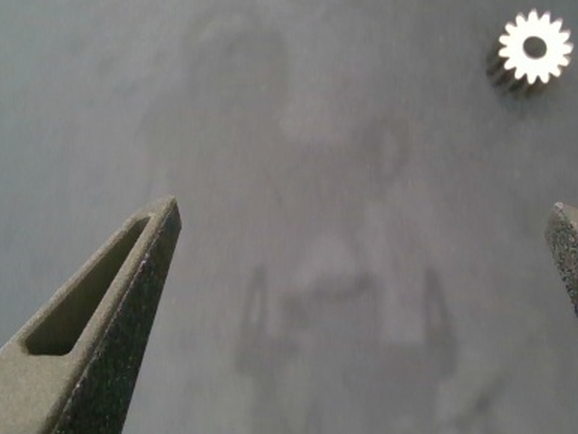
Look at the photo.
From the point at [344, 60], how far is the point at [186, 201] in inches? Digits only. -> 5.2
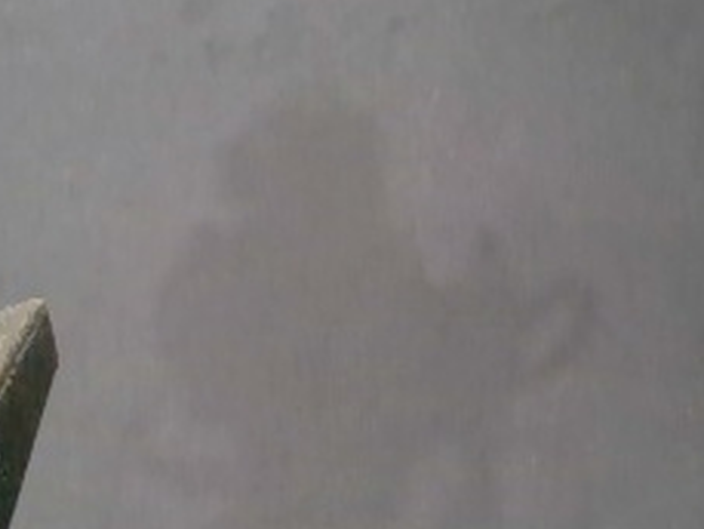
From the point at [44, 69], how far is the point at [564, 342] in inches? Digits only. -> 8.9
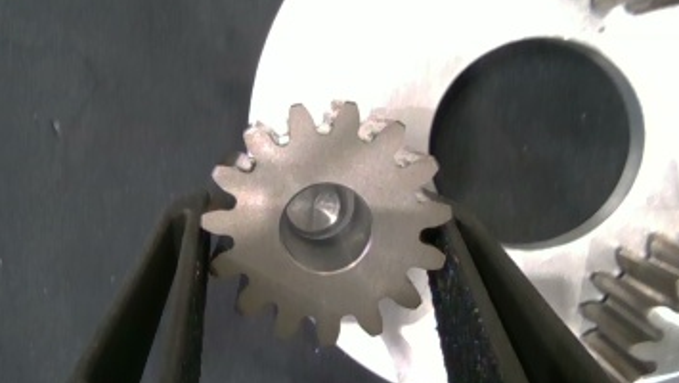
From the point at [266, 282], how far is the point at [18, 41] in inches? Digits only. -> 3.9
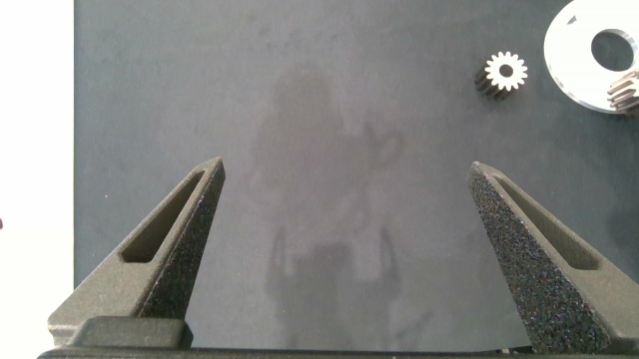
From the point at [141, 307], how far is the point at [177, 343] in inches? Digits only. -> 0.5
